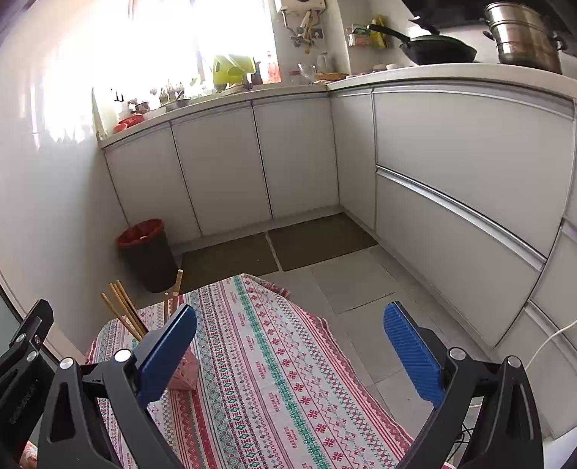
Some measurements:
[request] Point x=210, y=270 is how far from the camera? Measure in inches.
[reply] 43.6 inches
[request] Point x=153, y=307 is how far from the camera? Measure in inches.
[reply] 20.9 inches
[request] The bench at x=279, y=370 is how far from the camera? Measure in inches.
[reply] 14.6 inches
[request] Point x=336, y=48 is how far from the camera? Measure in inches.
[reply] 47.6 inches
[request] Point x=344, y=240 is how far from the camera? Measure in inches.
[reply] 46.1 inches
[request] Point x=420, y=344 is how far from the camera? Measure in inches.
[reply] 2.9 inches
